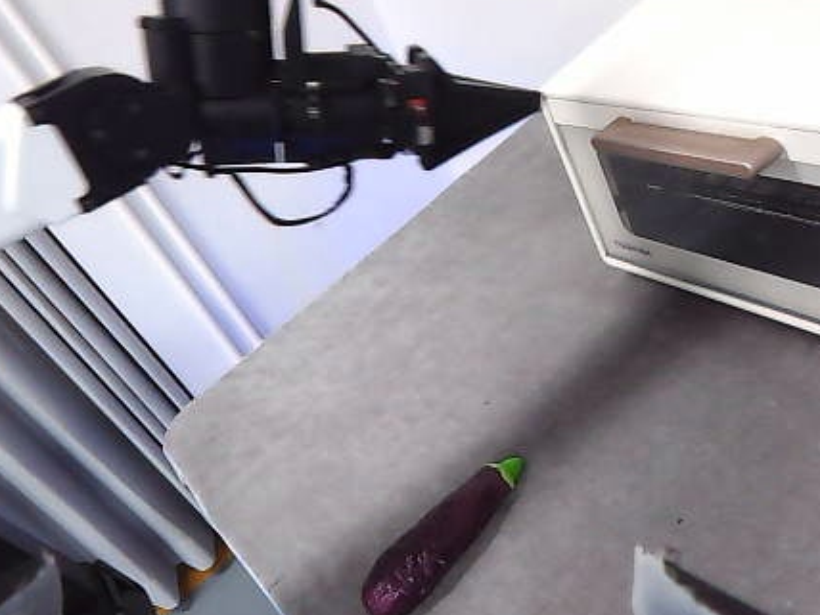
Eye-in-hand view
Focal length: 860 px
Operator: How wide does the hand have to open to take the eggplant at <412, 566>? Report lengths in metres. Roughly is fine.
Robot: 0.04 metres
